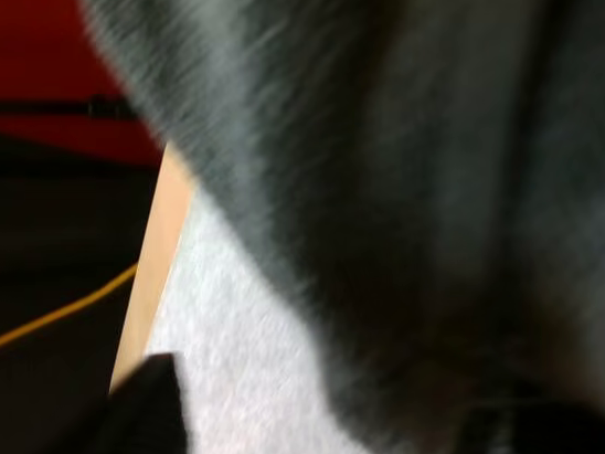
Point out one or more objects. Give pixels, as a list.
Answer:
- towel (418,192)

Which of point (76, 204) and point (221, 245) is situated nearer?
point (221, 245)

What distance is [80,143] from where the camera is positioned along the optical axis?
1.13 meters

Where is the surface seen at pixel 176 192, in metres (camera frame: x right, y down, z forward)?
(-0.074, -0.020, 0.396)

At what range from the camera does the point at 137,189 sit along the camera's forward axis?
3.924 feet

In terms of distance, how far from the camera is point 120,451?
3.61 inches

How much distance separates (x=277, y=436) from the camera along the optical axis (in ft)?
0.91

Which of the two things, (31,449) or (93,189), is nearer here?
(31,449)

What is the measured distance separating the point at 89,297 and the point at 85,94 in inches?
14.52

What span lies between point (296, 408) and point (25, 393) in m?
0.93

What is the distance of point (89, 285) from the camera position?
1.17 metres

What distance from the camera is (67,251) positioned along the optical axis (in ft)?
3.69

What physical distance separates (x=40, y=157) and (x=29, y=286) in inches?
8.45

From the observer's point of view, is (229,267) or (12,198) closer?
(229,267)

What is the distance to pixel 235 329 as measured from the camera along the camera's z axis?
0.31 m

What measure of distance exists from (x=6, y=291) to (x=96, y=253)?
0.15 metres

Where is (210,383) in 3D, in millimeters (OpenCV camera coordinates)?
(-48, 83, 353)

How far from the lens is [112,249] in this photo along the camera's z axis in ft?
3.79
